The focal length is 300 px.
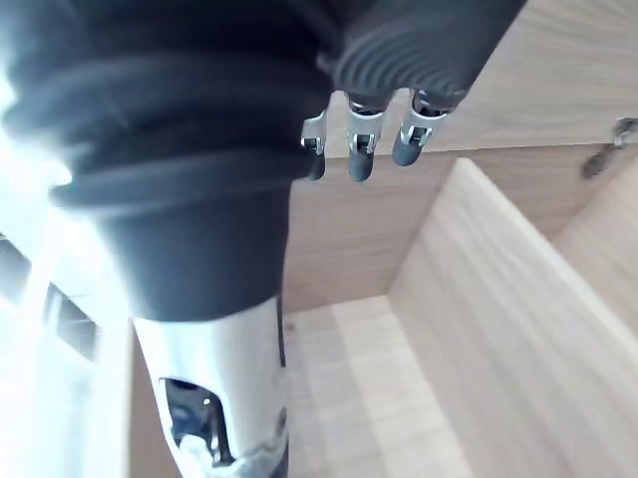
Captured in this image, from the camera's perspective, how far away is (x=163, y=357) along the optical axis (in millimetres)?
68

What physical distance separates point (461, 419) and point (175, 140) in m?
0.520

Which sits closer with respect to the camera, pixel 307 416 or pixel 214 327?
pixel 214 327

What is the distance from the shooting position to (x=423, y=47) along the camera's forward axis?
0.073m

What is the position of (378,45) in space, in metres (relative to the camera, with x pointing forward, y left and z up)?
(0.071, -0.016, 0.049)

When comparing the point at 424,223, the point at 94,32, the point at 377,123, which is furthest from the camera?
the point at 424,223

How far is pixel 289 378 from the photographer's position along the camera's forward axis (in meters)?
0.486

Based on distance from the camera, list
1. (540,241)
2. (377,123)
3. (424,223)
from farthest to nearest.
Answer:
1. (424,223)
2. (540,241)
3. (377,123)

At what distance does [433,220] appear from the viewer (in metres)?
0.429

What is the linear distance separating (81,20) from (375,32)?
56 mm

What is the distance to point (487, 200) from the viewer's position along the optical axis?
0.341m

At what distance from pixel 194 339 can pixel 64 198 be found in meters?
0.036

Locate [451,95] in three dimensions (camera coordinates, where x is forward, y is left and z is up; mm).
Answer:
(95, -45, 50)

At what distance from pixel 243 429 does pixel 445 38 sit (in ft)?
0.345

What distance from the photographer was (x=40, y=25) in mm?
40

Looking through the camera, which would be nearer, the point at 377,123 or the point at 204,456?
the point at 204,456

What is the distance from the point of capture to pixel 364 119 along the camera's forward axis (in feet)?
0.486

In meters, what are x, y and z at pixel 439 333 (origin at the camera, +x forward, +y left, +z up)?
(0.450, -0.192, -0.123)

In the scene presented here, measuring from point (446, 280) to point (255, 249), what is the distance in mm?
412

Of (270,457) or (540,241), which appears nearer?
(270,457)

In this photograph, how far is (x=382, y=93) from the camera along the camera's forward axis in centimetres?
8.6

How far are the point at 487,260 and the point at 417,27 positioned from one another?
1.118 feet

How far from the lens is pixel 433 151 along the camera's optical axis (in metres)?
0.395
